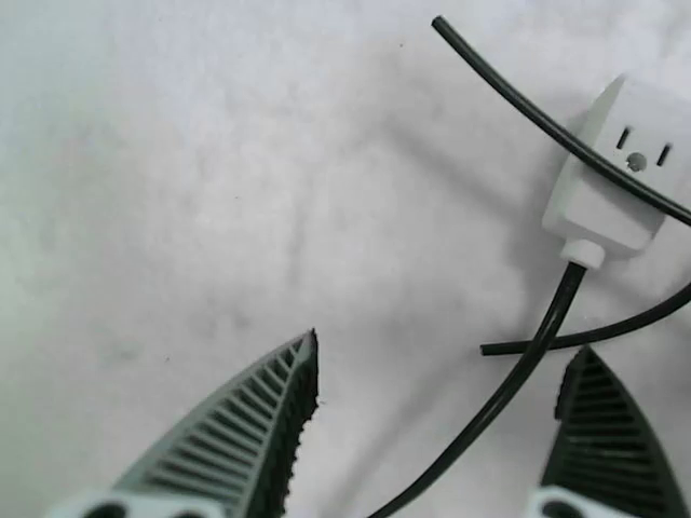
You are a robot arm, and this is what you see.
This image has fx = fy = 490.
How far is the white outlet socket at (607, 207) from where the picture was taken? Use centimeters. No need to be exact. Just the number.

13

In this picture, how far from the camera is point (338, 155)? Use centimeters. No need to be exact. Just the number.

15

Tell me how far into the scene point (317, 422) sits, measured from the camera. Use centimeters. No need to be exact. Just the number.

15

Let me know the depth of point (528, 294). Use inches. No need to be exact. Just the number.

6

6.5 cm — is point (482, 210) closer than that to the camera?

no

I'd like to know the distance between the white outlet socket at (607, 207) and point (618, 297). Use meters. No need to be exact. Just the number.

0.03

